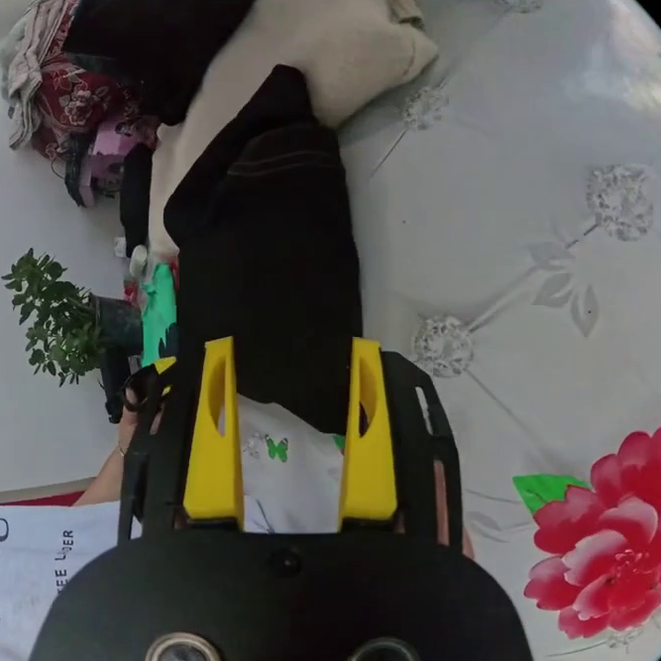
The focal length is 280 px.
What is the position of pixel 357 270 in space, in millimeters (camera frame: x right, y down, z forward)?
(17, -37, 172)

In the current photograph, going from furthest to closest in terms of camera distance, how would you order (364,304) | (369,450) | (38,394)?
(38,394) → (364,304) → (369,450)

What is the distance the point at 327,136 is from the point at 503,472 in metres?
0.212

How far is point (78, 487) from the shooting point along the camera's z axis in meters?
0.821

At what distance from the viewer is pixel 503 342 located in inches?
4.61

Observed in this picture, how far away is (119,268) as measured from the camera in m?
0.886

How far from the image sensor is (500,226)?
113 millimetres

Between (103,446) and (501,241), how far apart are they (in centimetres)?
145.6

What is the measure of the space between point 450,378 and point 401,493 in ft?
0.282

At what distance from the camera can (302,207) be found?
0.163 m

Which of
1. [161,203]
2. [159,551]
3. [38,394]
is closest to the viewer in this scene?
[159,551]

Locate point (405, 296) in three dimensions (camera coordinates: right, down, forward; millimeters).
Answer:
(42, -19, 153)

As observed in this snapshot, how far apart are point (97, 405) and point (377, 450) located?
1309mm

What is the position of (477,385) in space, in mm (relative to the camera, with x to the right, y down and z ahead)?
(72, 25, 126)

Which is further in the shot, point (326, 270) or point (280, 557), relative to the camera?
point (326, 270)

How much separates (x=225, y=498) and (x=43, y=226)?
4.175 ft

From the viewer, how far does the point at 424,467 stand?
0.070 m

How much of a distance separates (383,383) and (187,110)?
17.16 inches

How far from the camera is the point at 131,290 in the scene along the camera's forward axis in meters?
0.904

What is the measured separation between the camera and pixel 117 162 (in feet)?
1.961

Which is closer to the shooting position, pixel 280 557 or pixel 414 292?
pixel 280 557

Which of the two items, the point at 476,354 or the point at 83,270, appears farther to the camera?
the point at 83,270

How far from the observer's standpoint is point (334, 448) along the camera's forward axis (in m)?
0.192
